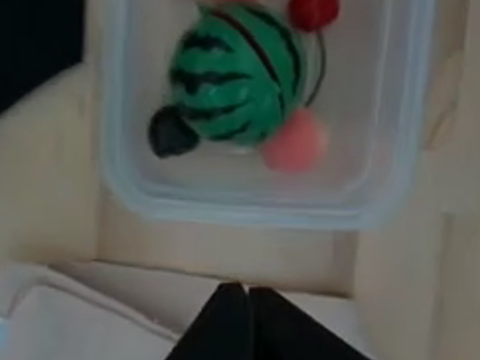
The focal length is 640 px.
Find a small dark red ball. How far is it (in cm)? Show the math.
Location: (315, 4)
Endpoints: (289, 6), (338, 6)
Apparent size = 338 - 289 = 49 px
True size ≈ 2.3 cm
Distance from the camera = focal length * true size / apparent size = 640 * 2.3 / 49 = 30.0 cm
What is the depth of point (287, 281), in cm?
34.2
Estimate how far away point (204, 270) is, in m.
0.34
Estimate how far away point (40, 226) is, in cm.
32.7
